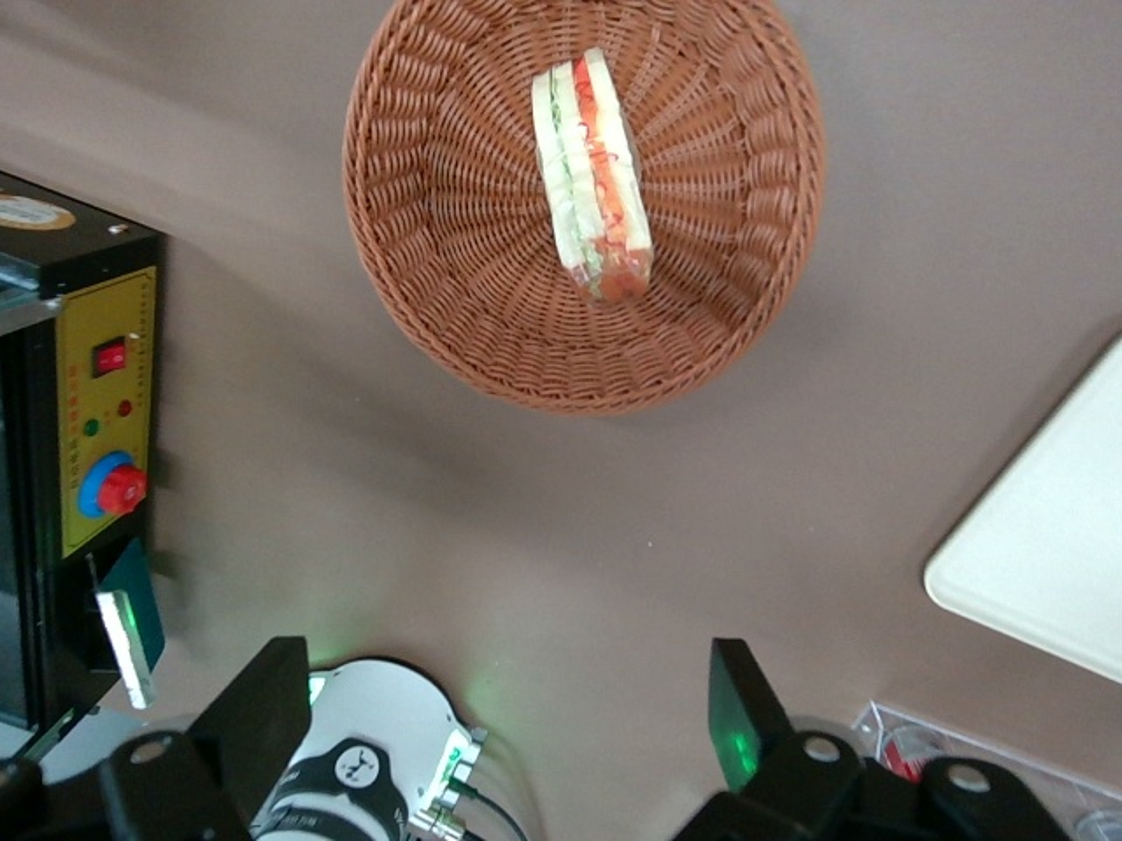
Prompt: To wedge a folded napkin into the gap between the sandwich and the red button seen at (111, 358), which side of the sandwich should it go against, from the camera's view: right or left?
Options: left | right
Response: left

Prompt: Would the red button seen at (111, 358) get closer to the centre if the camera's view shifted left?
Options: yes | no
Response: yes

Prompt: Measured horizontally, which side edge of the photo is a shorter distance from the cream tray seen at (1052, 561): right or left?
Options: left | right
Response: right

